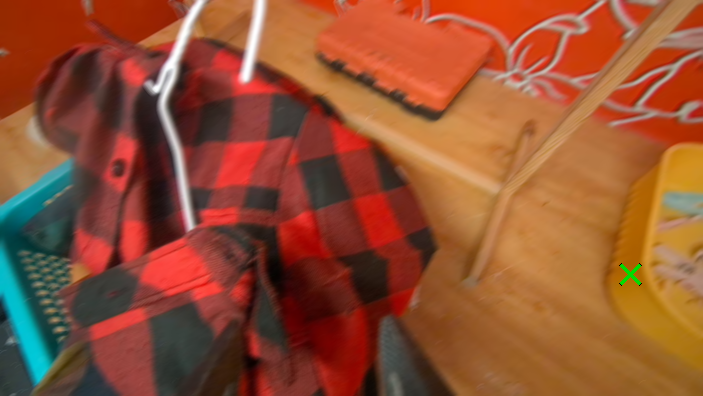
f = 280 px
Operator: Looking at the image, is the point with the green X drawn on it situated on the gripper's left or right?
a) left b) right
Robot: b
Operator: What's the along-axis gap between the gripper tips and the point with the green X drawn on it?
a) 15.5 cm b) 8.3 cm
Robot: a
